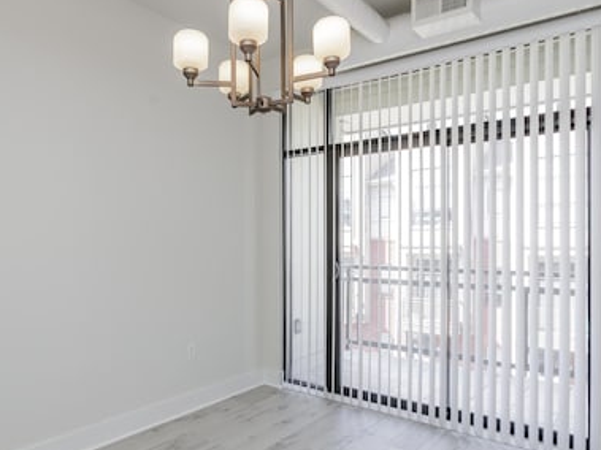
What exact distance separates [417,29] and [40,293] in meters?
2.97

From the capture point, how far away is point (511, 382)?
129 inches

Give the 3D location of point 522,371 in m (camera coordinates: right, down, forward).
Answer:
(1.45, 0.97, 3.20)

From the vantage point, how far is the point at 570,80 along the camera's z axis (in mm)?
3143

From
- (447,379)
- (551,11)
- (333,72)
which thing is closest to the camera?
(333,72)

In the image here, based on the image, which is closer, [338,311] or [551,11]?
[551,11]

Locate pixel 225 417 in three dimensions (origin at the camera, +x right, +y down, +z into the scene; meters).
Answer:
(-0.60, 1.53, 3.64)

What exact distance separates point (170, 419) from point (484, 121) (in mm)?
3224

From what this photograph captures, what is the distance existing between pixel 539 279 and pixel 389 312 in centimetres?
111

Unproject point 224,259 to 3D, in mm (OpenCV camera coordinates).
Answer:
(-699, 313, 4194)

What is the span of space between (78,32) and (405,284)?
2.97 meters

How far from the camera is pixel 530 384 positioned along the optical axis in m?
3.18

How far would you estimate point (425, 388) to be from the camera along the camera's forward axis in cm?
367

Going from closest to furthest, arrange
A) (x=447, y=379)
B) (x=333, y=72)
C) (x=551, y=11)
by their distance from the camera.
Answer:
(x=333, y=72) < (x=551, y=11) < (x=447, y=379)

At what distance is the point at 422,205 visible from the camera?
3.67 m

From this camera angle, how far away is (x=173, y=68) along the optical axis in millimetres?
3744

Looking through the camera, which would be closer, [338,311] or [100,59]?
[100,59]

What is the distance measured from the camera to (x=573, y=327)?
309 cm

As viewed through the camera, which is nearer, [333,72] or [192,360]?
[333,72]

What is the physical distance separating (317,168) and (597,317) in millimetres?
2334

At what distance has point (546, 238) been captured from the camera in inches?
124

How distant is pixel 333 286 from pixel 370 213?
727 millimetres

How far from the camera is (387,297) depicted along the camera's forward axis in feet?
12.6
